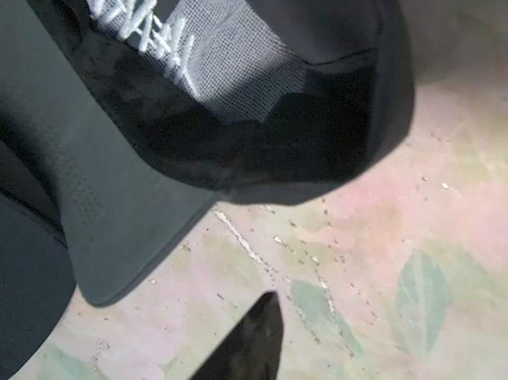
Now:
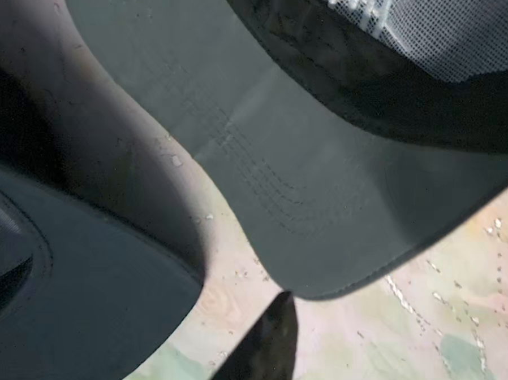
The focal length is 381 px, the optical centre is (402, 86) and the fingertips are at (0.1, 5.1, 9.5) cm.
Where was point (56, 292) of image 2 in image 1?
out of view
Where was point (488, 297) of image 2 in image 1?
[320, 232]
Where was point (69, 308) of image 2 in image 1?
out of view
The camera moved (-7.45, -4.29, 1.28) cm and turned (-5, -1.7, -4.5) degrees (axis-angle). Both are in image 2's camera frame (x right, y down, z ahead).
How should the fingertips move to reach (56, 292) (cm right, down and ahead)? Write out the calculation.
Same point in image 1: out of view, so can't triangulate
Estimated depth ≈ 19.6 cm
Right of the camera ≈ -17.9 cm
Down from the camera ≈ 9.9 cm
Offset = (right, down, depth) - fingertips = (-17.9, 9.9, 19.6) - (0.1, 5.1, 9.5) = (-18.0, 4.8, 10.1) cm
If I closed now, would that point be between the fingertips? no
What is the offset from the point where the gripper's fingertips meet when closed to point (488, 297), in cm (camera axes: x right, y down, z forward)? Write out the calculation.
Same point in image 1: (320, 232)
Lens distortion: small
Corrected for the turn = (320, 232) rotated by (5, 1.7, 4.5) degrees = (324, 188)
Disparity in x = 324 - 488 = -164 px
Pixels from centre = 324 - 402 = -78 px
Depth = (focal length * move right - pixels from centre * move ahead) / disparity = (381 * (-7.45) - (-78) * 1.28) / (-164) = (-2838.45 - (-99.84)) / (-164) = -2738.61 / (-164) = 16.7 cm
Right of the camera ≈ 3.7 cm
Down from the camera ≈ 8.6 cm
Offset = (right, down, depth) - fingertips = (3.7, 8.6, 16.7) - (0.1, 5.1, 9.5) = (3.6, 3.5, 7.2) cm
If I closed now, would that point be between the fingertips? no
